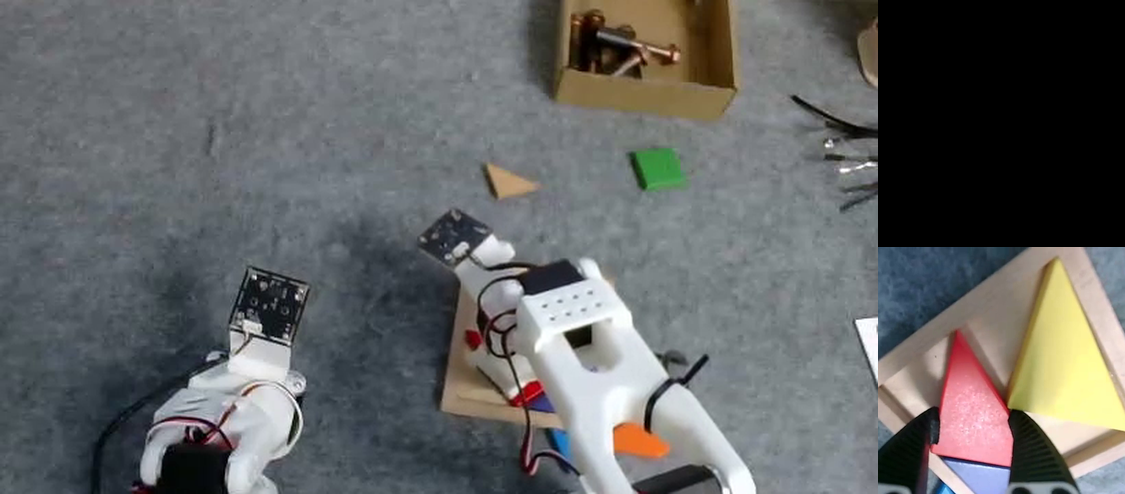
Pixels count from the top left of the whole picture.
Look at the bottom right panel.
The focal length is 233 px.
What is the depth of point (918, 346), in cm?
10.8
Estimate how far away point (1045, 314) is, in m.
0.102
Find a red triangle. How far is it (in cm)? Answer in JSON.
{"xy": [970, 402], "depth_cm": 11.5}
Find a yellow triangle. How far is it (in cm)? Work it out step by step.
Pixel: (1063, 366)
Edges: (1010, 379), (1096, 343)
Span in the image = sqrt((1096 - 1010)**2 + (379 - 343)**2) = 93 px
Physical span ~ 4.3 cm
Distance from the camera = focal length * physical span / span in the image = 233 * 4.3 / 93 = 10.8 cm
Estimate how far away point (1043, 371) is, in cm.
11.3
